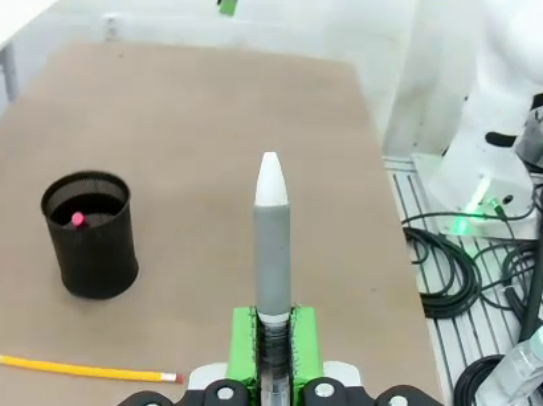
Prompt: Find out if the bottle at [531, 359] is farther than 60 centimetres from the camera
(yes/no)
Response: no

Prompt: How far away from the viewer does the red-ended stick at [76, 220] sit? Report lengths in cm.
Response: From the viewpoint of this photo, the red-ended stick at [76, 220] is 37.4 centimetres away.

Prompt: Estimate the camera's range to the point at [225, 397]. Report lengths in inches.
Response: The estimated depth of the point at [225, 397] from the camera is 4.0 inches.

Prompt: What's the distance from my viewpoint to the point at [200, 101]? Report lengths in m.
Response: The distance from the camera to the point at [200, 101] is 0.752 metres.

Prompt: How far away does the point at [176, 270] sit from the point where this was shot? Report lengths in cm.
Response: From the lens, the point at [176, 270] is about 48.4 centimetres away.

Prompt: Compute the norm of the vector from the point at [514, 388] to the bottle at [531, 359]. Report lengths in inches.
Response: The real-world distance between the point at [514, 388] and the bottle at [531, 359] is approximately 1.9 inches.

